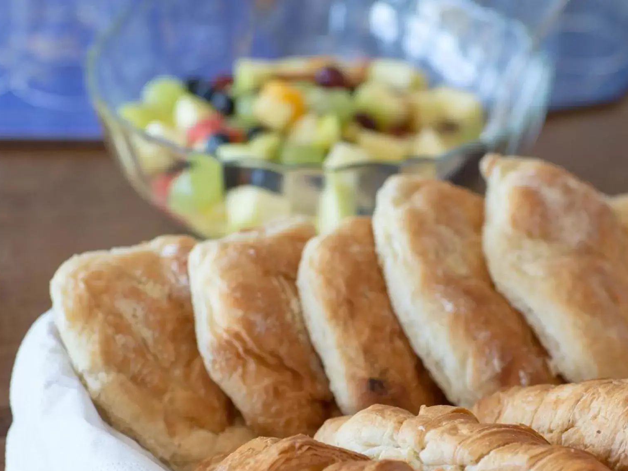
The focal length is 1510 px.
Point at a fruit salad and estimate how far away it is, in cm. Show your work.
Pixel: (289, 133)
Edges: (138, 157), (478, 104)
Span in pixels = √((478 - 138)² + (157 - 104)²) = 344 px
Real span ≈ 17.5 cm
Distance from the camera = focal length × real span / span in pixels = 1510 × 17.5 / 344 = 76.8 cm
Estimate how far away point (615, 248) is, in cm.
65.0
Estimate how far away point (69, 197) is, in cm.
77.8
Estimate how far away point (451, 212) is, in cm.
63.5
